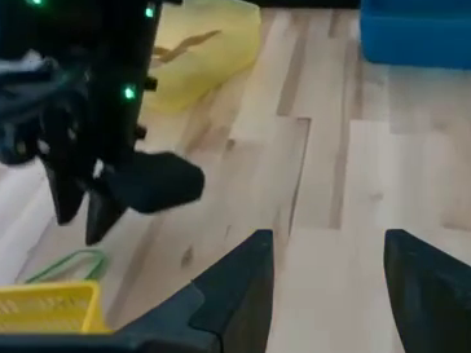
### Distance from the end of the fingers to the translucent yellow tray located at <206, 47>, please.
440 millimeters

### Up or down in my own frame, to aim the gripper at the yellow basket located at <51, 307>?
down

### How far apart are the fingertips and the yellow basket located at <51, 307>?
263 millimeters

